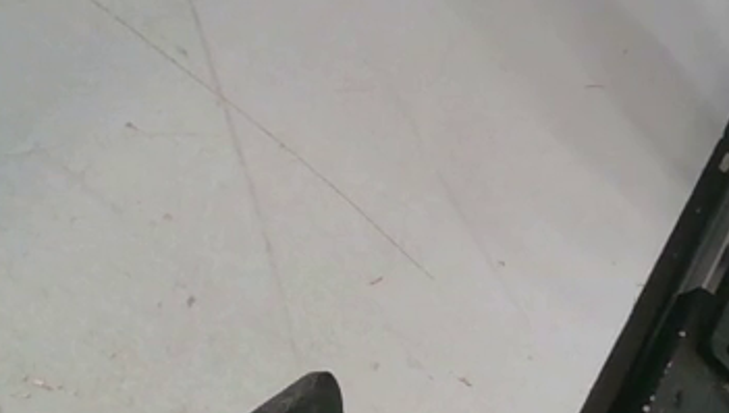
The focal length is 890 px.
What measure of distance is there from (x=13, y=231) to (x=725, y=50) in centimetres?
39.0

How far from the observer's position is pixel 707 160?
1.575 ft

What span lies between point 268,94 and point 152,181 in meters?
0.062

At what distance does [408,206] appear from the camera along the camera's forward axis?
0.397 m

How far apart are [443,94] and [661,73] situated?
0.469 feet

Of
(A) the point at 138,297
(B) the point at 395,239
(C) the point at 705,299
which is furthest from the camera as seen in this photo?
(C) the point at 705,299

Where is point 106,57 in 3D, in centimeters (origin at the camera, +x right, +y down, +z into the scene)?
(-9.4, -5.5, 36.5)

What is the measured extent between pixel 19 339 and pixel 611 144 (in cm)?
28.7

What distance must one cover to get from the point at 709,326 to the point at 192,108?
26.9cm

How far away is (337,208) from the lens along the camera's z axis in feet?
1.256

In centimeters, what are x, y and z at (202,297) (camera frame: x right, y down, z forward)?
(-5.9, 3.5, 35.1)

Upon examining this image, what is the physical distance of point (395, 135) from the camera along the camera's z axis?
40.5 centimetres

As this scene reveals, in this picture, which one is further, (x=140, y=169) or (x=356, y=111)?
(x=356, y=111)

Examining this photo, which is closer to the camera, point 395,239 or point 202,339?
point 202,339

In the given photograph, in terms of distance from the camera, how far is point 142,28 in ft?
1.225

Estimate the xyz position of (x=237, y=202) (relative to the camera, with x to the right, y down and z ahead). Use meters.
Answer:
(-0.048, -0.001, 0.367)

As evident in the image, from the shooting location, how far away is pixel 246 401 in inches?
13.55

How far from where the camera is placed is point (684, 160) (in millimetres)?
473

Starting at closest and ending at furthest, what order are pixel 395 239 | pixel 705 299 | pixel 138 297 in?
pixel 138 297, pixel 395 239, pixel 705 299

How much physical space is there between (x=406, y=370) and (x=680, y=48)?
0.258 metres

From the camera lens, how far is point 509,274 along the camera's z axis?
40.7cm

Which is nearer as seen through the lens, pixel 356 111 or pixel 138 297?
pixel 138 297

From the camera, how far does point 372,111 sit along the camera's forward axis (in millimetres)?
403
